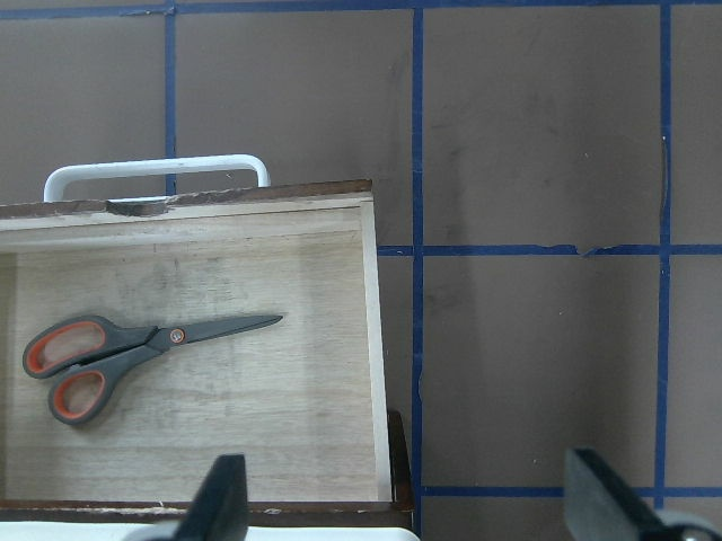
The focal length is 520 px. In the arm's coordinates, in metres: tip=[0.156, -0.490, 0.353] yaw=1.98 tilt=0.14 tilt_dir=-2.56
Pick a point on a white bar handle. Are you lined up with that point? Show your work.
White bar handle: pixel (231, 162)
Spot straight below the gripper: (387, 342)
Error right in the image ≈ -0.112 m
Error up in the image ≈ 0.146 m
Image right, in the arm's axes = (cos(yaw), sin(yaw)) = (cos(1.98), sin(1.98)) = (-0.398, 0.917)
Image up, in the arm's axes = (-sin(yaw), cos(yaw)) = (-0.917, -0.398)
Move = error right * image right + error up * image up = -0.112 * (-0.398, 0.917) + 0.146 * (-0.917, -0.398) = (-0.089, -0.161) m
New position = tip + move = (0.156, -0.490) + (-0.089, -0.161) = (0.067, -0.651) m
Length of the move = sqrt((-0.089)^2 + (-0.161)^2) = 0.184 m
Lined up (within 0.02 m)? 0.184 >= 0.02, so no
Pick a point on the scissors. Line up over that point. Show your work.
Scissors: pixel (94, 352)
Spot straight below the gripper: (387, 342)
Error right in the image ≈ -0.221 m
Error up in the image ≈ 0.009 m
Image right, in the arm's axes = (cos(yaw), sin(yaw)) = (cos(1.98), sin(1.98)) = (-0.398, 0.917)
Image up, in the arm's axes = (-sin(yaw), cos(yaw)) = (-0.917, -0.398)
Move = error right * image right + error up * image up = -0.221 * (-0.398, 0.917) + 0.009 * (-0.917, -0.398) = (0.080, -0.206) m
New position = tip + move = (0.156, -0.490) + (0.080, -0.206) = (0.236, -0.696) m
Length of the move = sqrt(0.080^2 + (-0.206)^2) = 0.221 m
Lined up before the move (within 0.02 m)? 0.221 >= 0.02, so no
